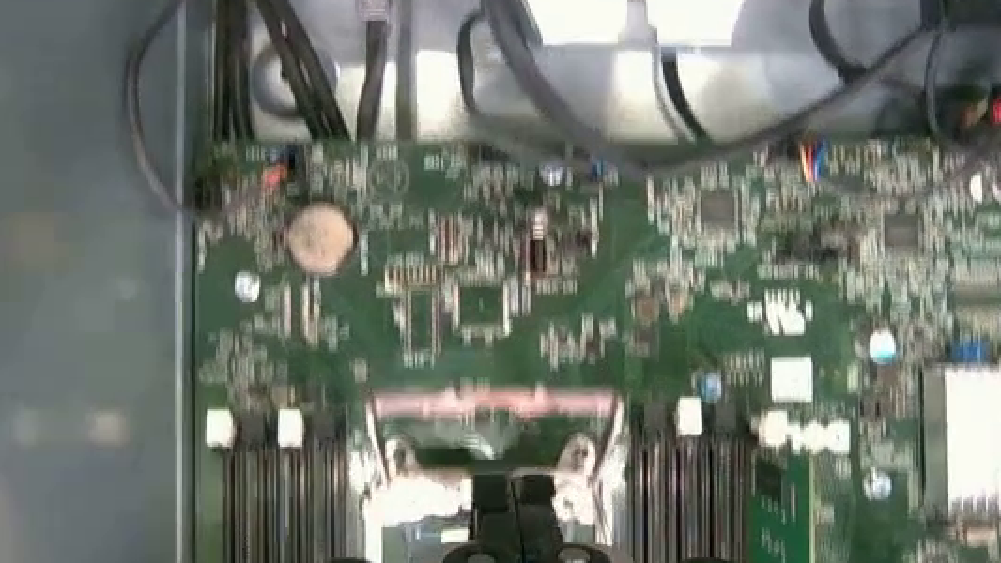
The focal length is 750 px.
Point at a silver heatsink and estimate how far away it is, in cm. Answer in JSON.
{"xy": [998, 426], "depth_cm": 22.1}
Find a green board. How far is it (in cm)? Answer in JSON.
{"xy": [393, 291], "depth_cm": 23.0}
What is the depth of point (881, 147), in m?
0.234
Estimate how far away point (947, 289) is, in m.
0.232
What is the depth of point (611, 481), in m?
0.228
